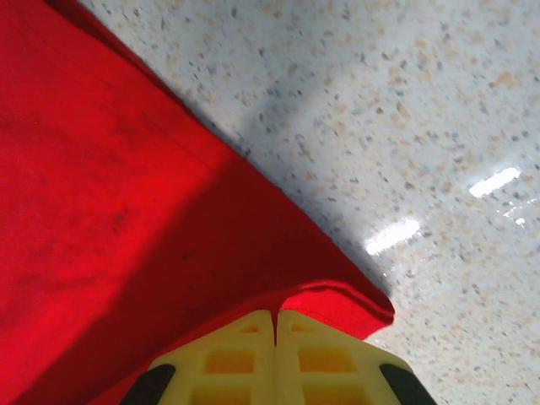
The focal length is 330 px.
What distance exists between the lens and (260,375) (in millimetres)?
60

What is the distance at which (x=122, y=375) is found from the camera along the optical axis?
0.649 feet

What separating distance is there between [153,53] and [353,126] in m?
0.079

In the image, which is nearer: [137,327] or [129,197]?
[129,197]

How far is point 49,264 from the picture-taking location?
0.174 meters

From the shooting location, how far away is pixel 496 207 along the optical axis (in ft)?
0.421

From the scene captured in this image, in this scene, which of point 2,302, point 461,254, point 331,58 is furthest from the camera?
point 2,302

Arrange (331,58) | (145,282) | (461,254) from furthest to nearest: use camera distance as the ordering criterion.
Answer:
(145,282) → (461,254) → (331,58)

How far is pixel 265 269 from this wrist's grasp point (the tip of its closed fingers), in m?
0.060

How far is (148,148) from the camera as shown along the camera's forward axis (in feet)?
0.449

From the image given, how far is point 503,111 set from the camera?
112mm

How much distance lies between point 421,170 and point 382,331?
87 millimetres

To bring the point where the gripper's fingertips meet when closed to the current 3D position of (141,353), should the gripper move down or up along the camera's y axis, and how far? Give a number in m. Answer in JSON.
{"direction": "down", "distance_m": 0.050}

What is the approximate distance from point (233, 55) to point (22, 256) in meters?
0.153

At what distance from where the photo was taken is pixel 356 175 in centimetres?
13.1

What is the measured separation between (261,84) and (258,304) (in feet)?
0.315

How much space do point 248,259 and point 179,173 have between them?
4.9 centimetres

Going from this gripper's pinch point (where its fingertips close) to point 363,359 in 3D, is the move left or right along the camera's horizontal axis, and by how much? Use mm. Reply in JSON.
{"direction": "right", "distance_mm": 17}

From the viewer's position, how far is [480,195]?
127 millimetres

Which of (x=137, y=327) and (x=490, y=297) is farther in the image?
(x=137, y=327)

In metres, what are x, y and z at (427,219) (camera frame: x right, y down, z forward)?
(0.064, 0.006, 0.135)

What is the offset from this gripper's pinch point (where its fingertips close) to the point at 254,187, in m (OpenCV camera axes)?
(-0.008, -0.042, 0.045)

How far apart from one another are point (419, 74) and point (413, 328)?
0.392ft

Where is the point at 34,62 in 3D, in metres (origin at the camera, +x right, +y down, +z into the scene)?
(-0.092, -0.056, 0.127)

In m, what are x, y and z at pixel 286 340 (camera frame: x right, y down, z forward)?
(0.003, 0.030, 0.073)

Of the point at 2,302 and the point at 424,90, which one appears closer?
the point at 424,90

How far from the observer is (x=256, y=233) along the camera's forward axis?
147 millimetres
